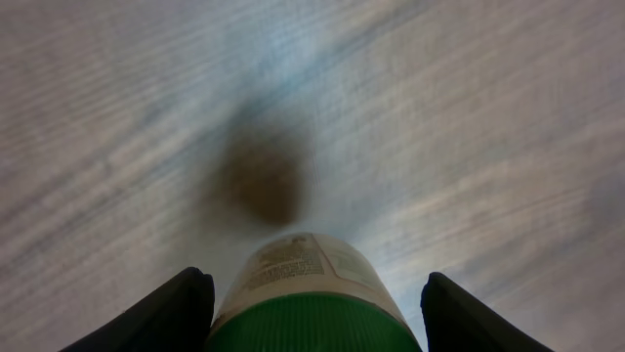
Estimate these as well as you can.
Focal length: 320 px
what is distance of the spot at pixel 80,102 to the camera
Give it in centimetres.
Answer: Roughly 17.1 centimetres.
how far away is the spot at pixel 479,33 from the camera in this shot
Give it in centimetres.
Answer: Roughly 19.2 centimetres.
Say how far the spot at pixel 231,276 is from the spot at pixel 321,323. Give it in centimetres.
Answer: Roughly 14.3 centimetres.
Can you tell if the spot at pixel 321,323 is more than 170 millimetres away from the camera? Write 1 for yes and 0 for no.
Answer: 0
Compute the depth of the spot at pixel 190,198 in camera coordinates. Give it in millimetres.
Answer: Roughly 187 millimetres.
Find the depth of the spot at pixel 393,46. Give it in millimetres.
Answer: Roughly 187 millimetres.
